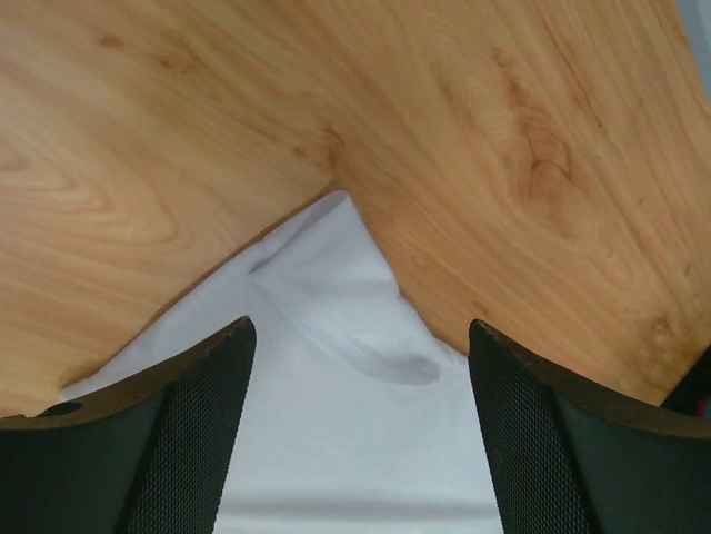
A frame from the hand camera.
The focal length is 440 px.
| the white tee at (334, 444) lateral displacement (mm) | left by 21 |
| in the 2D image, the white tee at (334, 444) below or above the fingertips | below |
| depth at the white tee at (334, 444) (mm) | 337 |
